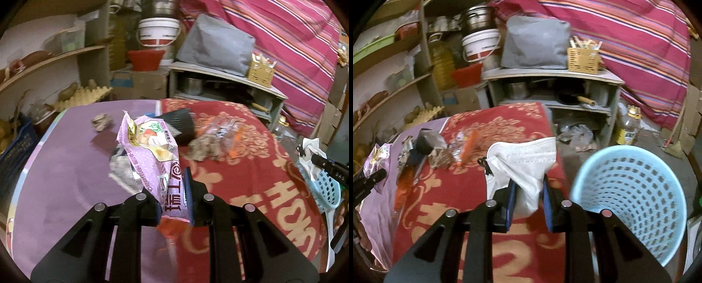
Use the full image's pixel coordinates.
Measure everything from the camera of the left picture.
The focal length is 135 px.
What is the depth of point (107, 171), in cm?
21.5
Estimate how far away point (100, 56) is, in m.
0.57
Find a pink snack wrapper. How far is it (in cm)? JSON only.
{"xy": [153, 154], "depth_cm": 10.0}
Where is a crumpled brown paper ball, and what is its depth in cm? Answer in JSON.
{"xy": [101, 122], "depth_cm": 27.9}
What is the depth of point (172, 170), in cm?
10.5
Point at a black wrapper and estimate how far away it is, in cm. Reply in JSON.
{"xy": [181, 126], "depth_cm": 22.8}
